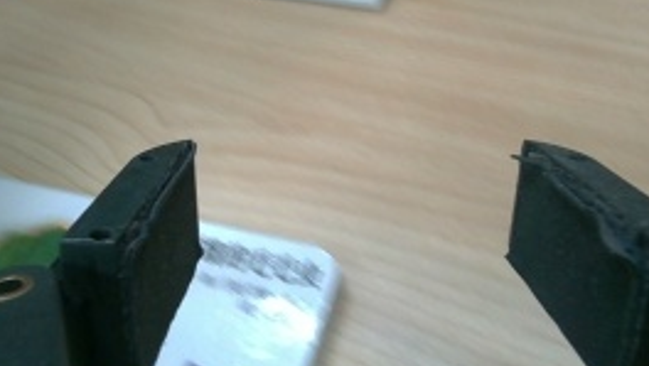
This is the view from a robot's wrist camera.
Between the spot at (97, 148) and the spot at (431, 183), the one closer to the camera is the spot at (431, 183).
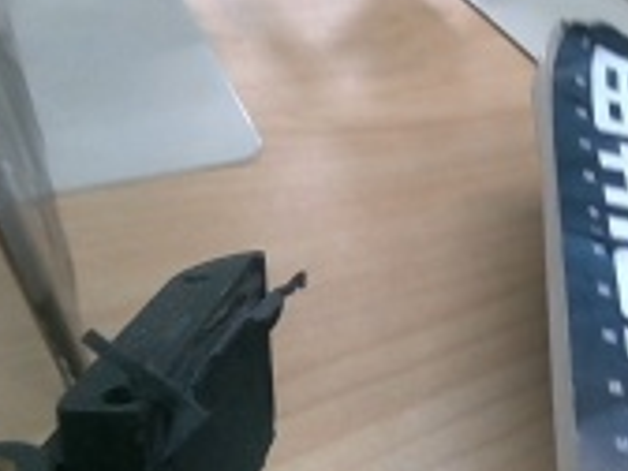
Between the spot at (394, 170) and the spot at (446, 42), the one closer to the camera is the spot at (394, 170).
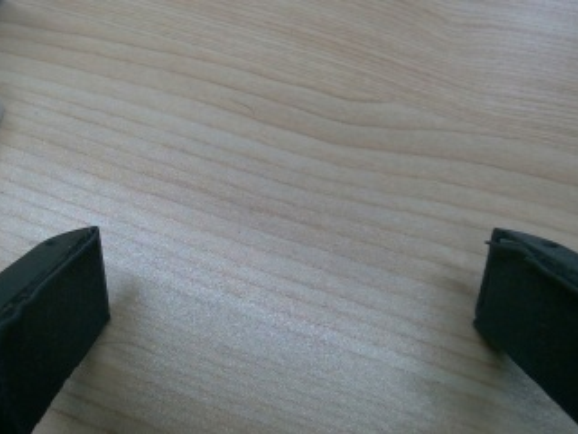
Between the spot at (559, 26) and the spot at (105, 235), the one closer to the camera is the spot at (105, 235).
